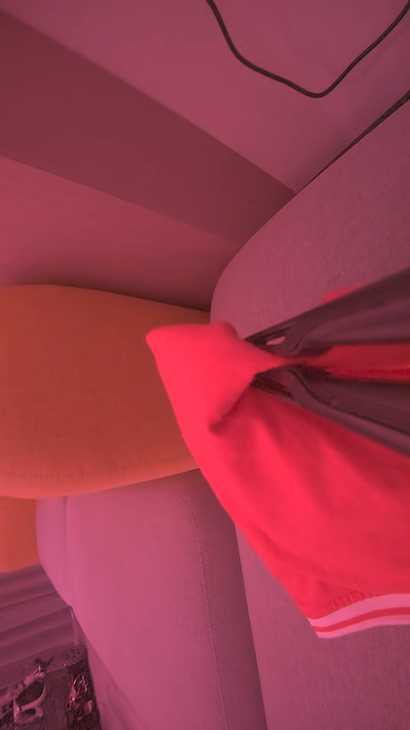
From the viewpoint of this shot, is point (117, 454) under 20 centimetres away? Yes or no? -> No.
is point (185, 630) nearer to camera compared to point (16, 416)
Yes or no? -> No.
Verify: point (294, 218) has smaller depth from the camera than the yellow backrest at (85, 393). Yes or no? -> Yes.
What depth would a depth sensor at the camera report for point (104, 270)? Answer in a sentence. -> The camera is separated from point (104, 270) by 43.3 centimetres.
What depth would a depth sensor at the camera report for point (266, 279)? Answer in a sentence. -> The depth of point (266, 279) is 33.9 centimetres.
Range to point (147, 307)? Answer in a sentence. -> Measured from the camera, point (147, 307) is 48.7 centimetres away.
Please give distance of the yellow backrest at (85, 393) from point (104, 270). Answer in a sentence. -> distance from the yellow backrest at (85, 393) to point (104, 270) is roughly 19.3 centimetres
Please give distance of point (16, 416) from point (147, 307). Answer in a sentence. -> A straight line from point (16, 416) to point (147, 307) would be 25.2 centimetres long.
